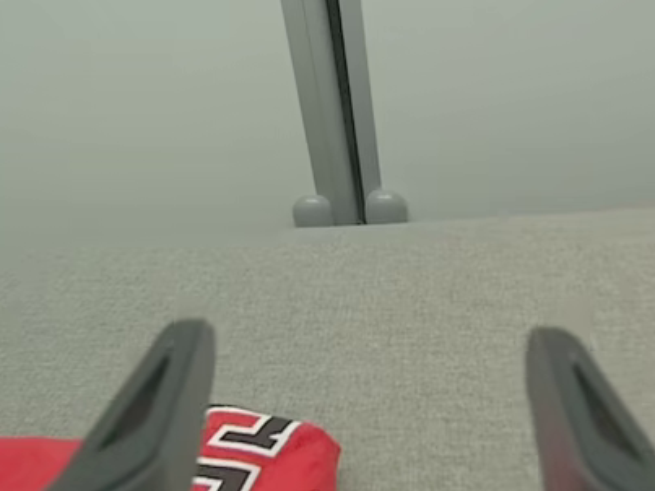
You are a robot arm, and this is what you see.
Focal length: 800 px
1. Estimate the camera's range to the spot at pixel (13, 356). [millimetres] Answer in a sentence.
I'd say 372 millimeters.
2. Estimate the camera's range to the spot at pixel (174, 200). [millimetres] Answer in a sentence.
I'd say 787 millimeters.
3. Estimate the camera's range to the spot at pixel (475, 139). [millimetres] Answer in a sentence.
I'd say 697 millimeters.
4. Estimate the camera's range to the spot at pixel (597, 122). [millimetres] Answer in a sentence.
I'd say 668 millimeters.
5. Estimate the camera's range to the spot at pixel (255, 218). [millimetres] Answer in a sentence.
I'd say 781 millimeters.
